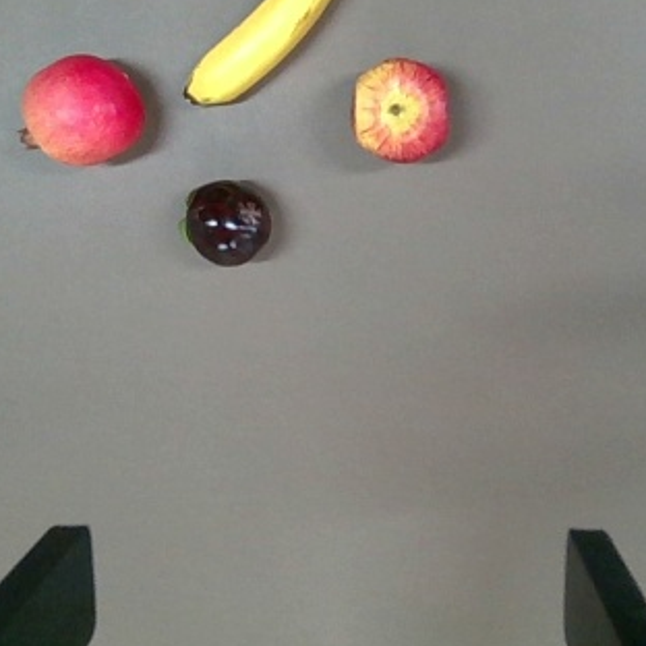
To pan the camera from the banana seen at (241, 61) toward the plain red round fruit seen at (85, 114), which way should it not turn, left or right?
Right
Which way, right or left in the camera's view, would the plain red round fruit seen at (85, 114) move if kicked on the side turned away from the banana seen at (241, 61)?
Right
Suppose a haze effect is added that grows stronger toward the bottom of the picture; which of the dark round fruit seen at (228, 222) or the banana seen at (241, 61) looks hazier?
The dark round fruit
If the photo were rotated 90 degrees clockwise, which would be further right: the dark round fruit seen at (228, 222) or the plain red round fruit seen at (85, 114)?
The plain red round fruit
